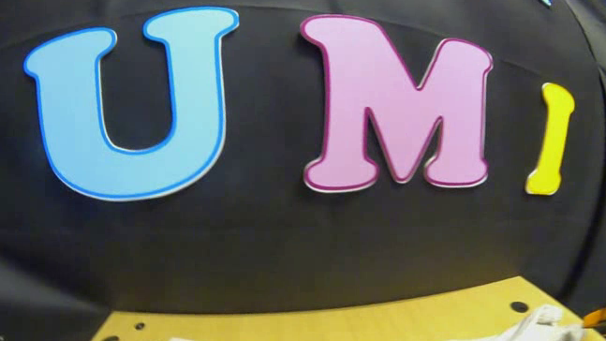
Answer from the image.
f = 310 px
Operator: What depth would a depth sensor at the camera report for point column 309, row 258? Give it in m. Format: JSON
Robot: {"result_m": 0.507}
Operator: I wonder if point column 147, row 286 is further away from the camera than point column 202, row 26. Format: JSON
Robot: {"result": true}
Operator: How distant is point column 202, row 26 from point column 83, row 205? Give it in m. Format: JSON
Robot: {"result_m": 0.371}
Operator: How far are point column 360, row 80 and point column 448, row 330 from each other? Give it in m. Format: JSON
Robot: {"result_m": 0.564}
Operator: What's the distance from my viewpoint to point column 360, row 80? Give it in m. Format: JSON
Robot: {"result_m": 0.424}
